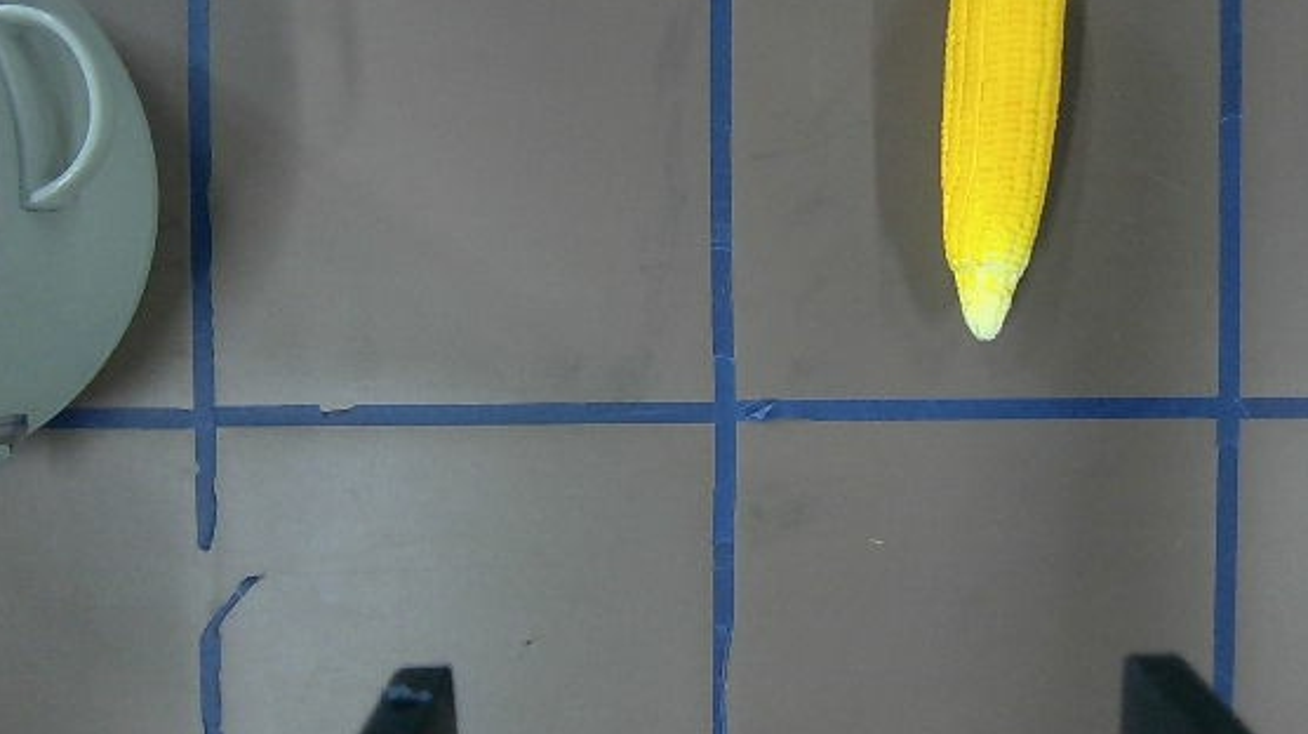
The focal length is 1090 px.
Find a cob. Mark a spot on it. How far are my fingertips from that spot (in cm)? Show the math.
Where the fingertips would meet: pixel (782, 686), depth ≈ 16.0 cm
Cob: pixel (1003, 78), depth ≈ 46.2 cm
Ahead = object depth - fingertip depth = 46.2 - 16.0 = 30.2 cm
Right of the fingertips ≈ 11.6 cm
Down from the fingertips ≈ -14.9 cm
Total distance = √(ahead² + right² + down²) = √(30.2² + 11.6² + (-14.9)²) = 35.6 cm
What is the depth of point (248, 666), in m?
0.52
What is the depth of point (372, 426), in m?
0.52
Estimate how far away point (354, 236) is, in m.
0.51
